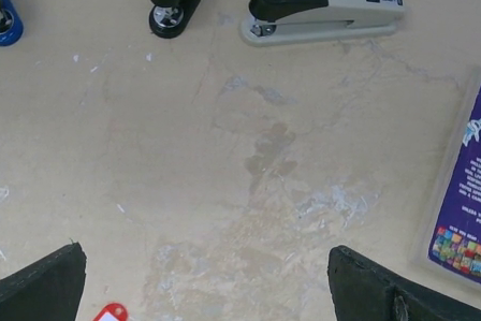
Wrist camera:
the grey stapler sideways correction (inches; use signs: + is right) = +3.2
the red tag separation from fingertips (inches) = 9.5
